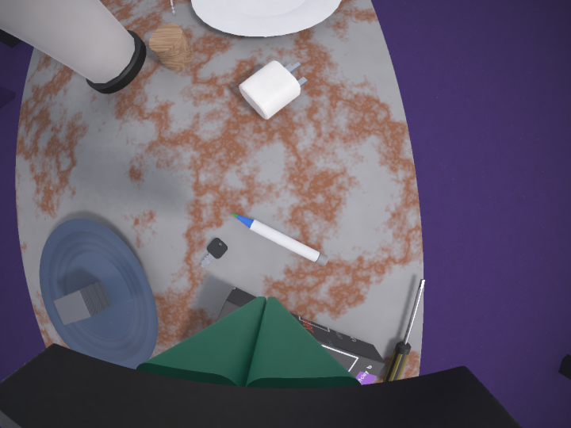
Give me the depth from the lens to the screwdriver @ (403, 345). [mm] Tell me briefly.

The screwdriver @ (403, 345) is at a depth of 260mm.

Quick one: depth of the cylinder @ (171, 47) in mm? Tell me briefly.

The z-distance from the camera to the cylinder @ (171, 47) is 217mm.

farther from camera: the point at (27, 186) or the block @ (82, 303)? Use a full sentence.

Of the pair the point at (27, 186) and the block @ (82, 303), the one farther out is the point at (27, 186).

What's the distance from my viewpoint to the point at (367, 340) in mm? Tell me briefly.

The point at (367, 340) is at a depth of 274mm.

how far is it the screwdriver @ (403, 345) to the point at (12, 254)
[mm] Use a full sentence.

The point at (12, 254) lies at a distance from the screwdriver @ (403, 345) of about 2204mm.

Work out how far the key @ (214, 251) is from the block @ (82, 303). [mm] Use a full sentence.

The segment joining the key @ (214, 251) and the block @ (82, 303) has a length of 167mm.

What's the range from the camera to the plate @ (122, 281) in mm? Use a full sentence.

From where the picture was taken, the plate @ (122, 281) is about 265mm away.

